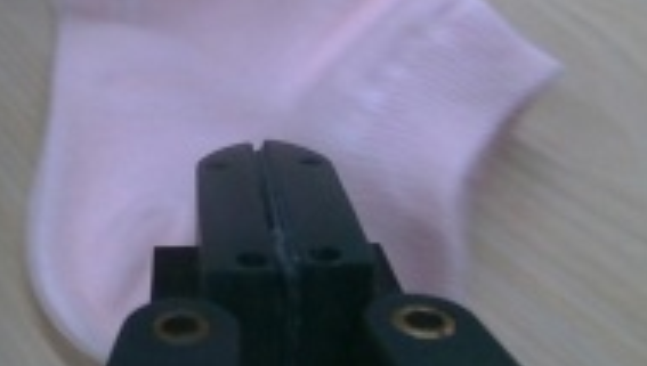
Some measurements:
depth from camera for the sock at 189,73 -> roughly 13.6cm
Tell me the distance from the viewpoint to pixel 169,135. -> roughly 12.6cm
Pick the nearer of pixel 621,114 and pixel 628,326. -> pixel 628,326
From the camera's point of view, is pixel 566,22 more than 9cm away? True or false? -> true
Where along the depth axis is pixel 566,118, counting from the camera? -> roughly 16.1cm
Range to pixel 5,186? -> roughly 14.0cm
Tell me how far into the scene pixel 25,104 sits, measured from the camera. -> roughly 15.1cm
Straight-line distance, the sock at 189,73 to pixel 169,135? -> roughly 1.6cm
